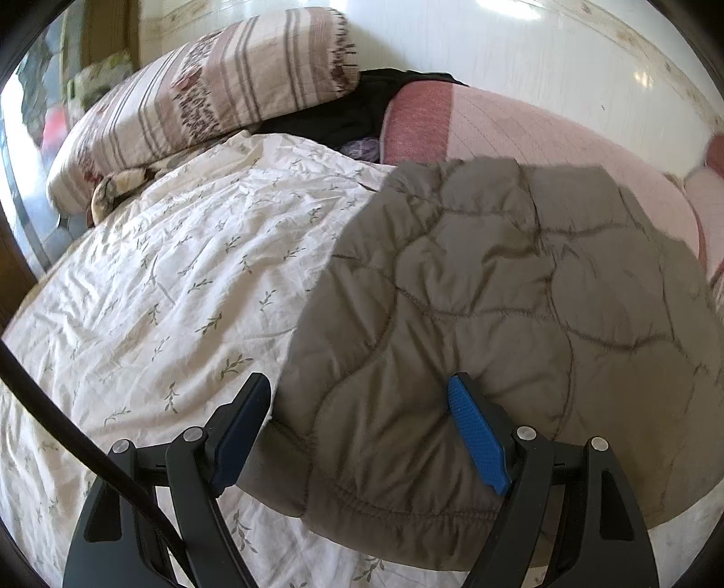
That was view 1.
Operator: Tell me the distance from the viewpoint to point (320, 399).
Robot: about 4.2 inches
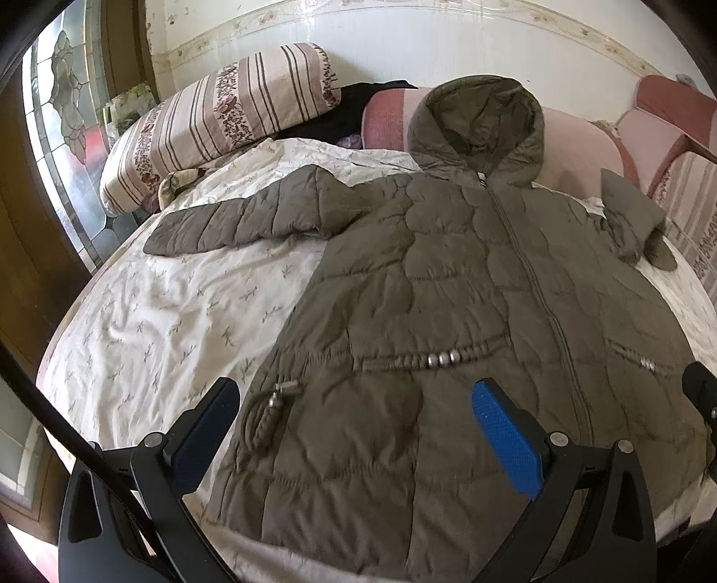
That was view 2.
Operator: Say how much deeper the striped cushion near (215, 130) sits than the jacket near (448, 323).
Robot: about 11.5 inches
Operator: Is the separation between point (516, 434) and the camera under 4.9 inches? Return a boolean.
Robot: true
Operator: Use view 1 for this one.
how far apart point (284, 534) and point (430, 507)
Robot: about 3.7 inches
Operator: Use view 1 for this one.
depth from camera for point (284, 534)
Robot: about 4.5 inches
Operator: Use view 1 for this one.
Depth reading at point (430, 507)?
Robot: about 3.2 inches
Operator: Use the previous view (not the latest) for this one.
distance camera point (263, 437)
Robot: about 4.0 inches
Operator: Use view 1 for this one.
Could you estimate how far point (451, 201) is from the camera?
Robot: about 8.0 inches
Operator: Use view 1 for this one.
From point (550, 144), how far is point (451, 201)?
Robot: about 11.3 inches
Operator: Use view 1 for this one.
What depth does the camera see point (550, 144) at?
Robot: about 11.8 inches
